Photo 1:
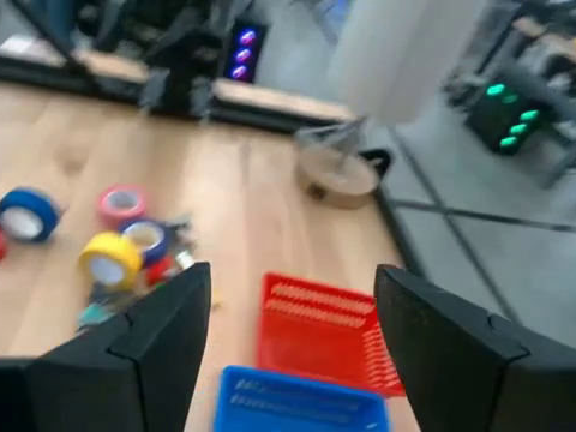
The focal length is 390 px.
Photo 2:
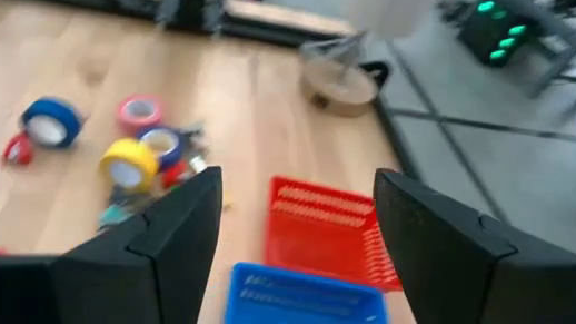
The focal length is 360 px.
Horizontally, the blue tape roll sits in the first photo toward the left.
